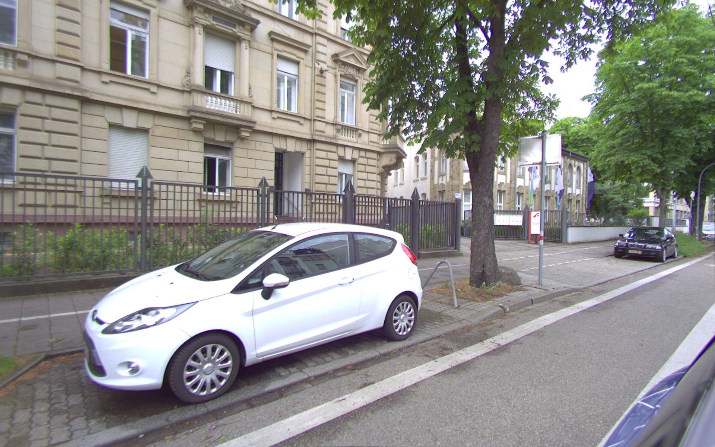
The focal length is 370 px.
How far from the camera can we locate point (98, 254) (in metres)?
8.11

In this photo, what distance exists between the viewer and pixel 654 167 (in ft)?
59.2

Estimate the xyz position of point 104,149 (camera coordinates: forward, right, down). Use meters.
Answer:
(11.67, -7.82, -2.11)

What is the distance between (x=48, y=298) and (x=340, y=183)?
13.7 metres

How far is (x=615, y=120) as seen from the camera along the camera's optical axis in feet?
67.1

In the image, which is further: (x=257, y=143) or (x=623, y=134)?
(x=623, y=134)

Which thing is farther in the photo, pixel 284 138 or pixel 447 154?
pixel 284 138

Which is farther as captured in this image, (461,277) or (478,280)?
(461,277)

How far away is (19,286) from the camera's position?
5.94 m

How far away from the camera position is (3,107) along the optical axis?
10168 millimetres

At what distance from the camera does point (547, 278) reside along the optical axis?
9.54 metres

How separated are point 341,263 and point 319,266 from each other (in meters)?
0.33

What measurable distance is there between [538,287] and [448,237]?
21.6ft

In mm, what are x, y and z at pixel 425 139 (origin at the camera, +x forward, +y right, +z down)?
(7877, 1542, -1624)

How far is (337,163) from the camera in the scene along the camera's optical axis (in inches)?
686

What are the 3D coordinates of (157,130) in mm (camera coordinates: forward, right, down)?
(12637, -6686, -2909)

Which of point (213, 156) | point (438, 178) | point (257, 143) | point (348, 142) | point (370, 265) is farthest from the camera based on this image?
point (438, 178)

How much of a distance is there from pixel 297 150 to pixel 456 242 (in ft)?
25.4

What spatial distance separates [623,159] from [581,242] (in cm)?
494

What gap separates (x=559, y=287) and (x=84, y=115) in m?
13.9

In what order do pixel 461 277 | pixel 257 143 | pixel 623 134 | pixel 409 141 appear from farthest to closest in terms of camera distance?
pixel 623 134 > pixel 257 143 > pixel 409 141 > pixel 461 277

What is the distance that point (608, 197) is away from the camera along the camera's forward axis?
43137mm

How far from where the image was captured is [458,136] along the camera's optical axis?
7113 mm
